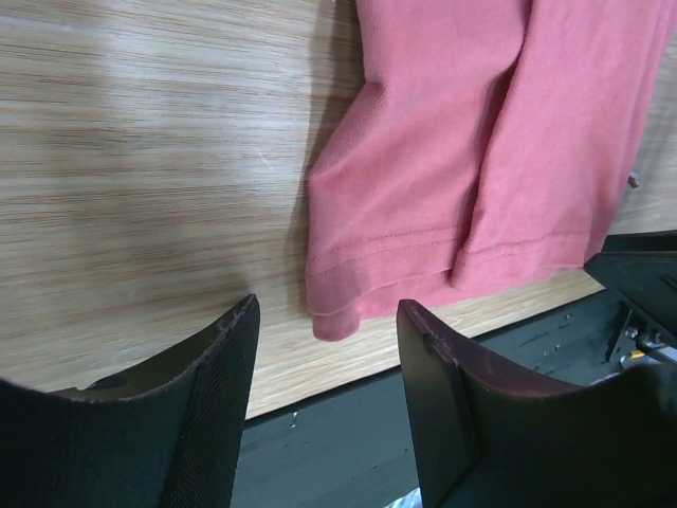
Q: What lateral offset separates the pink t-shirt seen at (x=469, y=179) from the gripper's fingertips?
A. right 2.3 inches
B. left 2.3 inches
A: A
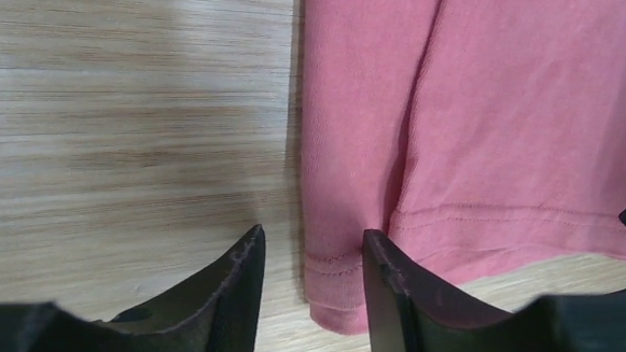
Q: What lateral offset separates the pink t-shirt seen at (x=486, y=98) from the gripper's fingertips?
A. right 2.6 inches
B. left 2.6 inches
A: A
